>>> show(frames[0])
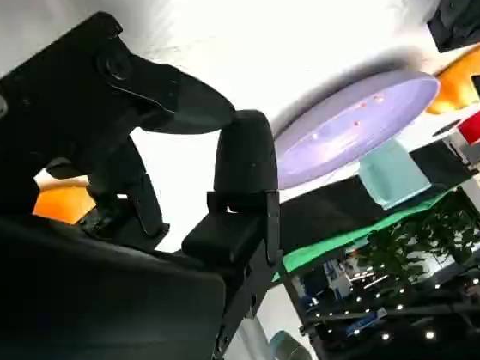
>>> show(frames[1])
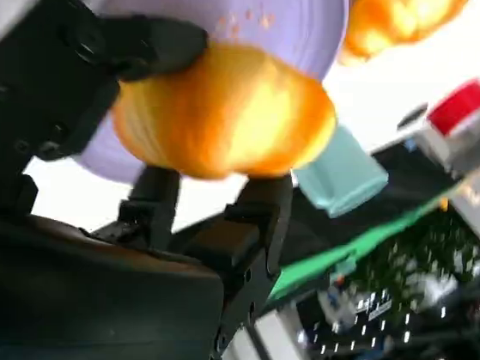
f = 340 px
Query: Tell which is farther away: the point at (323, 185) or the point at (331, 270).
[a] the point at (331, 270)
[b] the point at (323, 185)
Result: a
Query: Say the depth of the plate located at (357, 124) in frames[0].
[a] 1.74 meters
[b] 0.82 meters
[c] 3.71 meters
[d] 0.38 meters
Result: d
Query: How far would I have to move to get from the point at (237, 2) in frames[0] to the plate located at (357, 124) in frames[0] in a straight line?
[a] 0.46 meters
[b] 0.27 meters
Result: b
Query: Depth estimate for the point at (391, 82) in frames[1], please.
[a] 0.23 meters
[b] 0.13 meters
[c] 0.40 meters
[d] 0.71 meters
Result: c
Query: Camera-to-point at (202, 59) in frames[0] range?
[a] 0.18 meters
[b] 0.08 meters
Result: a
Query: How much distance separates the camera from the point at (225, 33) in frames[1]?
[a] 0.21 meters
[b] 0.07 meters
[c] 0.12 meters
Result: a
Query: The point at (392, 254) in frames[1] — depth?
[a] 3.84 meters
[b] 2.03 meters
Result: a
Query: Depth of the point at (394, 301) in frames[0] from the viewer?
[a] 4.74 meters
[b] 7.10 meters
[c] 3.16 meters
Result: a
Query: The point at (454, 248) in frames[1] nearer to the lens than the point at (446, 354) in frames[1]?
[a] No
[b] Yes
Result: b
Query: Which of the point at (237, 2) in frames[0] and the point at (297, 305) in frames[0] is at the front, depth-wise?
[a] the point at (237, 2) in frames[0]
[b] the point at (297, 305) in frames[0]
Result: a
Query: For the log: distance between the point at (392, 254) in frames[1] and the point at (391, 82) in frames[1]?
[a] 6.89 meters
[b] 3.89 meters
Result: b
